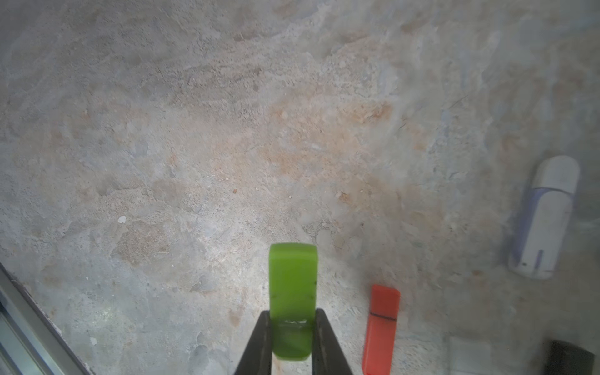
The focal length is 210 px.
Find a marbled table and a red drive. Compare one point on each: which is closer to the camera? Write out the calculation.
Marbled table: at (162, 130), depth ≈ 19.7 cm
Red drive: at (381, 328), depth ≈ 13.8 cm
Compare the depths: 13.8 < 19.7
Closer to the camera: red drive
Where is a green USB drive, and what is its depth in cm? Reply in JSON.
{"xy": [292, 279], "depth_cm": 8.3}
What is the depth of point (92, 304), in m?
0.20
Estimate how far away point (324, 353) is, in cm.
6.7
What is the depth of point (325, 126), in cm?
16.3
